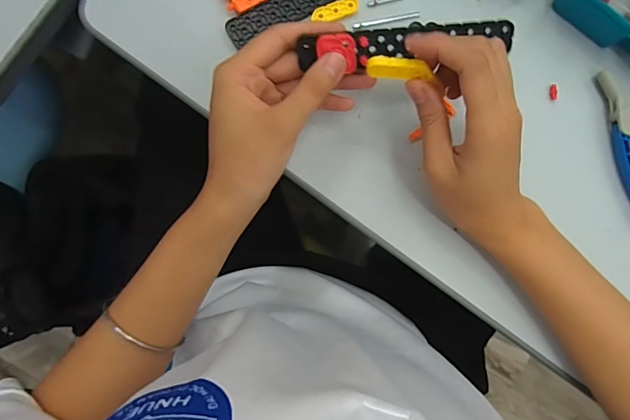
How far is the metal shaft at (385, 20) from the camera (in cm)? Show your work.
Opposite edges: (351, 27), (420, 14)
Actual size ~ 5.6 cm
Apparent size = sqrt((420 - 351)**2 + (27 - 14)**2) = 70 px
Focal length ~ 430 px
Depth = focal length * actual size / apparent size = 430 * 5.6 / 70 = 34.4 cm
